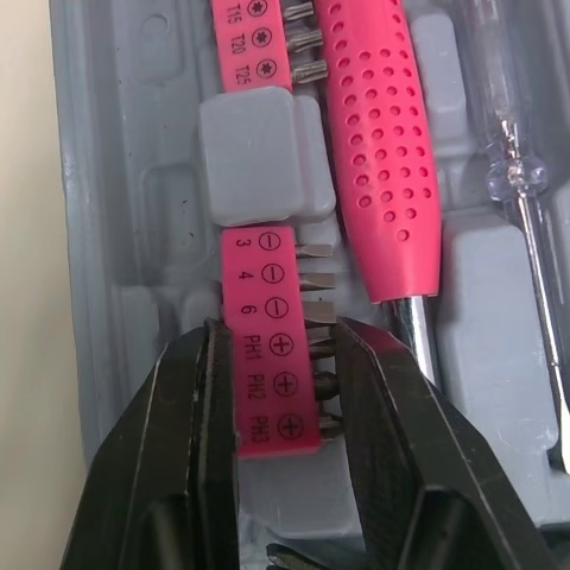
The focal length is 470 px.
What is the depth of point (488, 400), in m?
0.097
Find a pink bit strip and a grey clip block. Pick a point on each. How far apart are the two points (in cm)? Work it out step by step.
Pink bit strip: pixel (268, 322), depth ~ 9.5 cm
Grey clip block: pixel (252, 160), depth ~ 10.0 cm
Gap across the image ~ 3.4 cm
Depth gap = 10.0 - 9.5 = 0.5 cm
Straight-line distance = sqrt(gap across the image**2 + depth gap**2) = sqrt(3.4**2 + 0.5**2) = 3.4 cm
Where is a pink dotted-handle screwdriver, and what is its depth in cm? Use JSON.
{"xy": [379, 154], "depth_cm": 10.0}
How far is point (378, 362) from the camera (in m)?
0.076
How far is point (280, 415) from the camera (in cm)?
9.1
